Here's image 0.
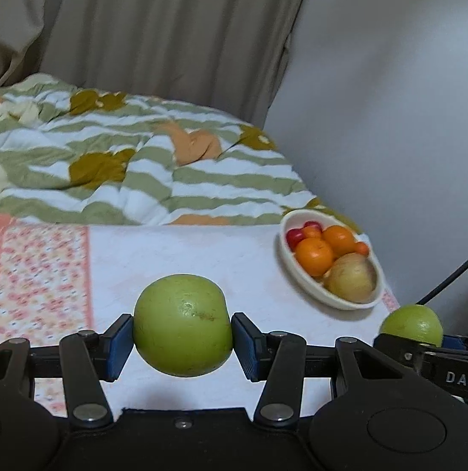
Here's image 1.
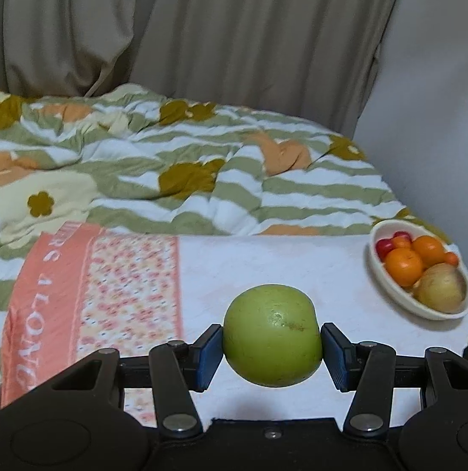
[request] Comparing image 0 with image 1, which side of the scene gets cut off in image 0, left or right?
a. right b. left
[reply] b
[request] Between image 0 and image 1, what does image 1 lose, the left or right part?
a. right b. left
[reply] a
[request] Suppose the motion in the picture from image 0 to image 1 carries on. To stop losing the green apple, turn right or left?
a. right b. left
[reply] a
